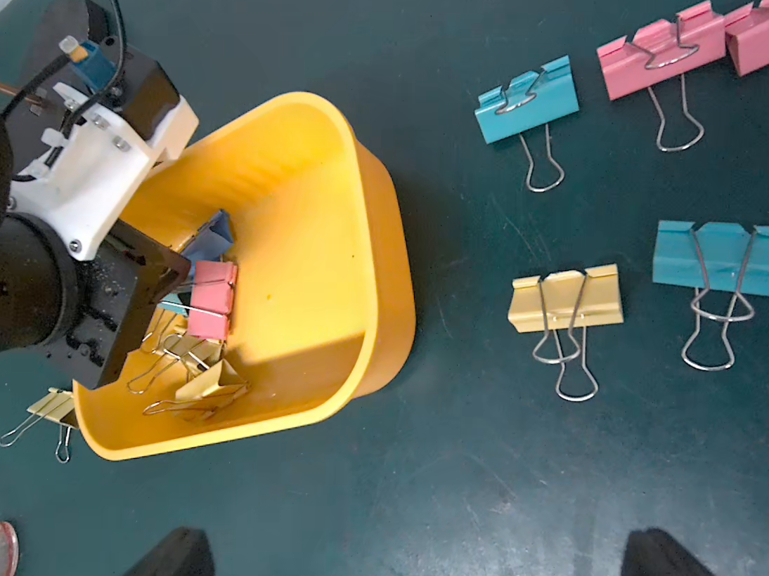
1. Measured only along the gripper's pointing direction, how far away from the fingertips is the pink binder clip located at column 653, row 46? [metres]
0.190
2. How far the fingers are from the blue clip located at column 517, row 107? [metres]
0.215
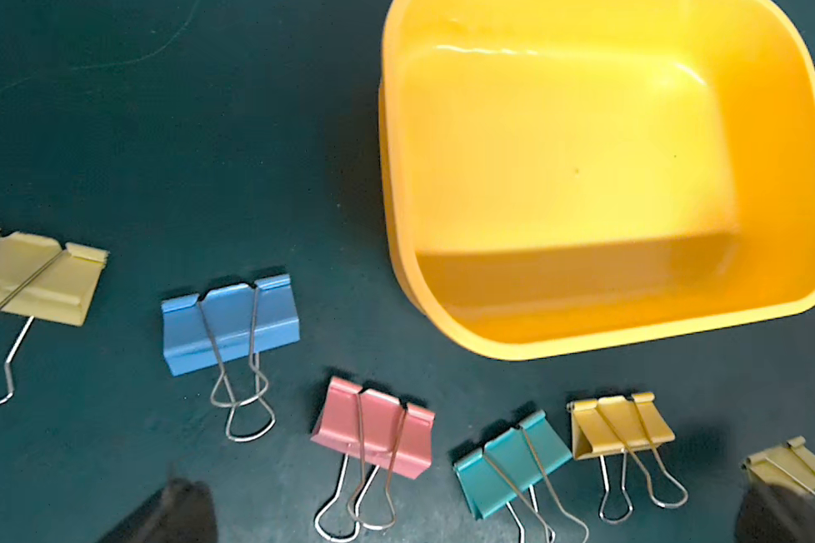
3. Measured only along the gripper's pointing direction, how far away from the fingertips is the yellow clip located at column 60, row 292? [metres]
0.109
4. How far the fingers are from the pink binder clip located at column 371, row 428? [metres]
0.163
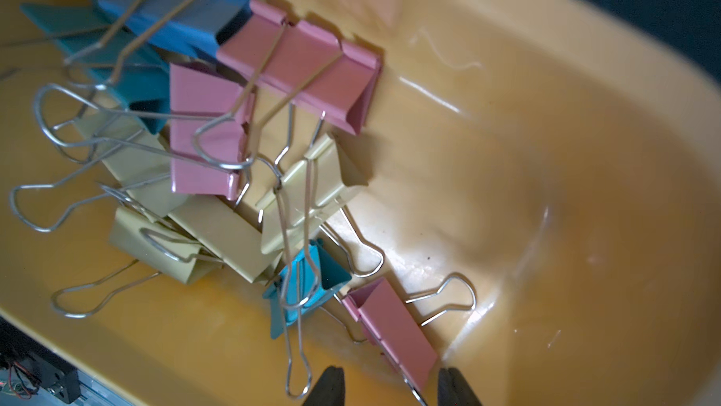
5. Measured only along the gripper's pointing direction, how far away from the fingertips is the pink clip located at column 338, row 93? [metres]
0.045
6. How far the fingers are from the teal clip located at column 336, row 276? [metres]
0.053
